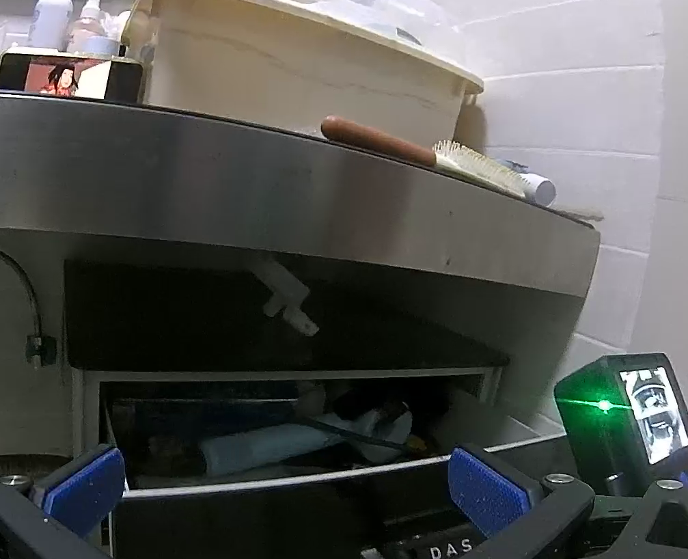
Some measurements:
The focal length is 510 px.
I want to know how far the spot at (581, 91) is from the camera. (in inches)
20.3 inches

Find the real distance, not the image one, between the spot at (67, 15) and the spot at (274, 203). (in inches)
21.9 inches

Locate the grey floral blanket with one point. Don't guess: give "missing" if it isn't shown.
missing

